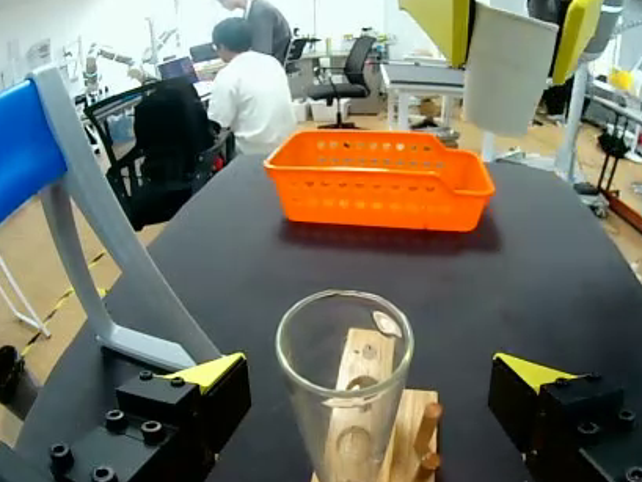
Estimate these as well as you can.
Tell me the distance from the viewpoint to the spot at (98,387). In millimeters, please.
Around 258 millimeters.
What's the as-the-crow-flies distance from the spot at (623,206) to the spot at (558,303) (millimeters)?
About 2268 millimeters apart.
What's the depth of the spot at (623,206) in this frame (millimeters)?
The camera is 1595 millimeters from the spot at (623,206).
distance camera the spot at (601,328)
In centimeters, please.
Close to 25.0 centimeters.
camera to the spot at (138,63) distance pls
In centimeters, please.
Maybe 207.3 centimeters.
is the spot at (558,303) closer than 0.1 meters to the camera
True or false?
false
